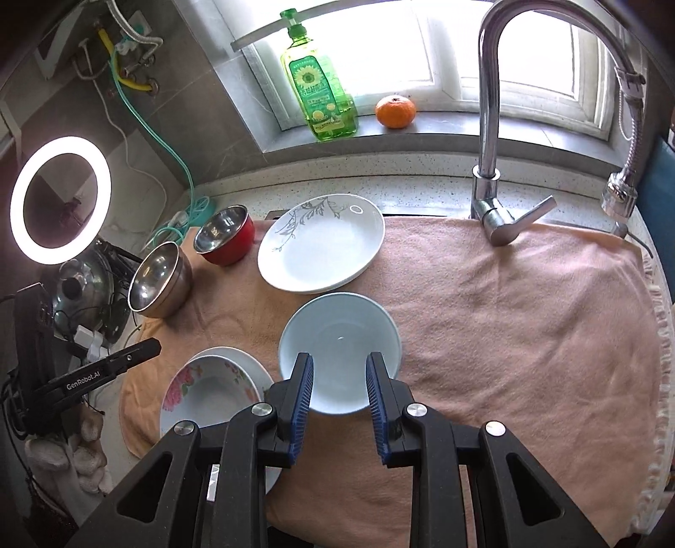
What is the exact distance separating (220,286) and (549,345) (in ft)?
1.50

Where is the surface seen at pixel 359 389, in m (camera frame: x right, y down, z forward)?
(0.019, 0.088, 0.227)

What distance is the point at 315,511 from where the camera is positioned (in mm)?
197

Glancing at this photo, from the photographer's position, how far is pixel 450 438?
63 millimetres

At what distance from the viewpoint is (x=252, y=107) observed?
441 millimetres

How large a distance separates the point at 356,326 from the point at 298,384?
0.16 m

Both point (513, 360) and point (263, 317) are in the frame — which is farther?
point (263, 317)

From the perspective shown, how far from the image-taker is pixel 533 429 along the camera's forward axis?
174 millimetres

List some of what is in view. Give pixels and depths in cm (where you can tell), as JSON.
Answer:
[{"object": "orange", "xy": [395, 111], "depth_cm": 36.2}, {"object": "large steel bowl", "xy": [158, 280], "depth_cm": 40.5}, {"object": "lit ring light", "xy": [59, 200]}, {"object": "light-blue bowl", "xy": [337, 337], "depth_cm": 25.4}, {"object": "faucet", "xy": [493, 127], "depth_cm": 20.0}, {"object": "floral bowl", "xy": [211, 392], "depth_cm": 28.7}]

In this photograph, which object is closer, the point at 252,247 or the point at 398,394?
the point at 398,394

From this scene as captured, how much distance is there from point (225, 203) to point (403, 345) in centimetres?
57.8

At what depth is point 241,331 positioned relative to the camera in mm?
336

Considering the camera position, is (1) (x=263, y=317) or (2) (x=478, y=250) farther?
(1) (x=263, y=317)

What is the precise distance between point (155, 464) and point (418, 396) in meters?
0.23

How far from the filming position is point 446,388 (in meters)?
0.23

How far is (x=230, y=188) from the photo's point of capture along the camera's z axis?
0.61 meters

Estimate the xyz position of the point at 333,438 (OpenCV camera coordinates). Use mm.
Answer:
(-5, 146, 234)

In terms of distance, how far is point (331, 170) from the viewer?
495mm
